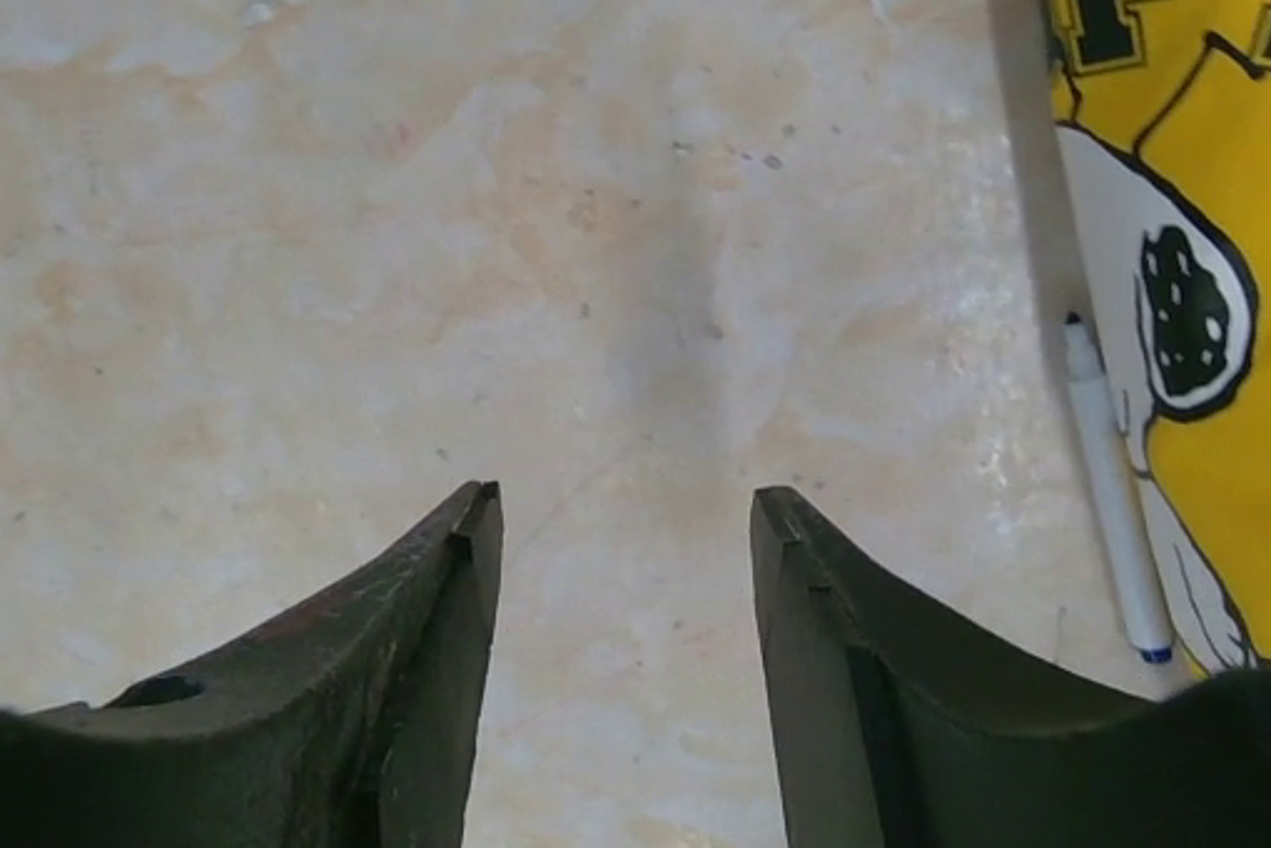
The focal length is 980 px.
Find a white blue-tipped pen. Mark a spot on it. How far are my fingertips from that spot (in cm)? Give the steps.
Where the fingertips would meet: pixel (628, 499), depth ≈ 14.9 cm
White blue-tipped pen: pixel (1107, 495), depth ≈ 22.2 cm
Forward = object depth - fingertip depth = 22.2 - 14.9 = 7.3 cm
Right of the fingertips ≈ 10.8 cm
Down from the fingertips ≈ 0.9 cm
Total distance = sqrt(forward^2 + right^2 + down^2) = sqrt(7.3^2 + 10.8^2 + 0.9^2) = 13.1 cm
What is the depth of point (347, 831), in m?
0.073
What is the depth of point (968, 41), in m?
0.207
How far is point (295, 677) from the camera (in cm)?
7.7
